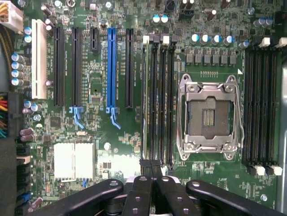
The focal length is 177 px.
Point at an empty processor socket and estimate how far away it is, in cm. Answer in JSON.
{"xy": [208, 117], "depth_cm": 21.3}
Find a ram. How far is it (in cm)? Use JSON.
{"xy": [144, 99], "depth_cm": 21.1}
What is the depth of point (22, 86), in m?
0.206
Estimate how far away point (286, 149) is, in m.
0.212
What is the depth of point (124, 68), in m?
0.210
